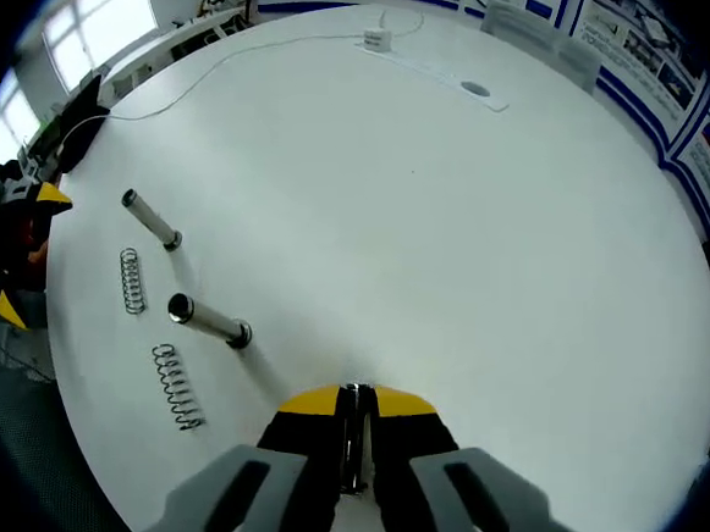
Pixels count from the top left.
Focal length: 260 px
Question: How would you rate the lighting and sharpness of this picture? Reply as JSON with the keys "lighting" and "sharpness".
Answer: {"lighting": "bright", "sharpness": "slightly soft"}

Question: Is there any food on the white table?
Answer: No, there isn't any food on the table.

Question: Is the standing pins seen at x=209, y=320 nearer to the point the photo was taken from than the spot at x=493, y=94? Return a boolean.
Answer: True

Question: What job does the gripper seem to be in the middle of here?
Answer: It seems to be handling small metal parts, perhaps to assemble springs and pins on the table.

